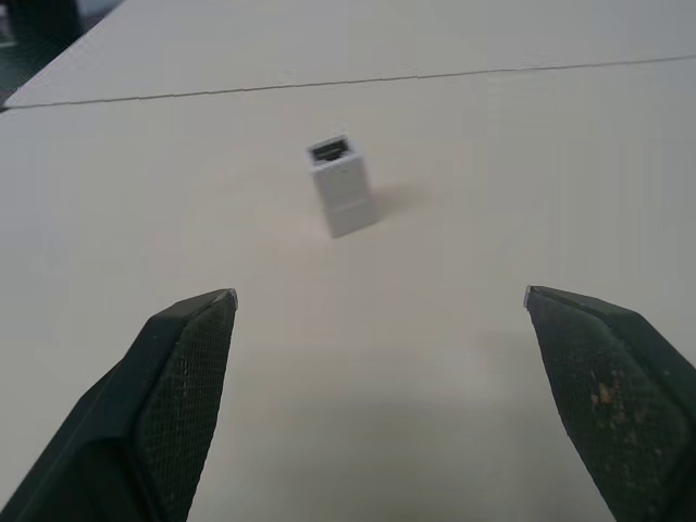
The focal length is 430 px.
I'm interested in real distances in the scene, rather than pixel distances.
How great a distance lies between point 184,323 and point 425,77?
21.5 cm

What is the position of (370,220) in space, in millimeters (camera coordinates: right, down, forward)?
(9, -17, 167)

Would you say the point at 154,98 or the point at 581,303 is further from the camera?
the point at 154,98

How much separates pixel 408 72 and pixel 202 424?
0.23 m

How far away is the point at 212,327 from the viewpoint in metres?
0.09

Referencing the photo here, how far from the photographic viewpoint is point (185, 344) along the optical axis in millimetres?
71

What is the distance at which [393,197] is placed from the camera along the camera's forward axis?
180 millimetres

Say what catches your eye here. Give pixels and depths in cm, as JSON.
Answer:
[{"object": "white coupler", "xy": [340, 185], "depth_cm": 15.1}]

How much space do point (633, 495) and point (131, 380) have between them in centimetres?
7.8

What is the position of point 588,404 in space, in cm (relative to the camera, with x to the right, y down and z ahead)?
(4.3, 2.5, 7.5)

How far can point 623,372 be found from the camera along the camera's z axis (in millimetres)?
66

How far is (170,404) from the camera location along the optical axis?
6.4 centimetres

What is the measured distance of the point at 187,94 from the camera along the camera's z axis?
0.901ft

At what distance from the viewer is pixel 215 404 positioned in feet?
0.29

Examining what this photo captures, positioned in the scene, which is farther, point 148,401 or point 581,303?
point 581,303

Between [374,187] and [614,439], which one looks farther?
[374,187]

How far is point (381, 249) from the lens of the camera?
163 mm
